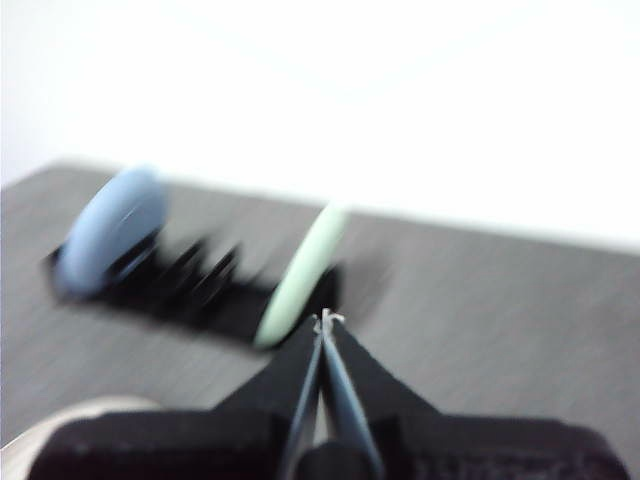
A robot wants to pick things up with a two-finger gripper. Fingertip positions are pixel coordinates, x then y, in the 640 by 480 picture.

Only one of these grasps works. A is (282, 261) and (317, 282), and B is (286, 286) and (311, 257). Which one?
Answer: A

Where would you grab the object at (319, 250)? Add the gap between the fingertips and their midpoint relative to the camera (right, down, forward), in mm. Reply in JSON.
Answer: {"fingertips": [[301, 239], [340, 253]], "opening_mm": 51, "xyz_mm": [-9, 8, 491]}

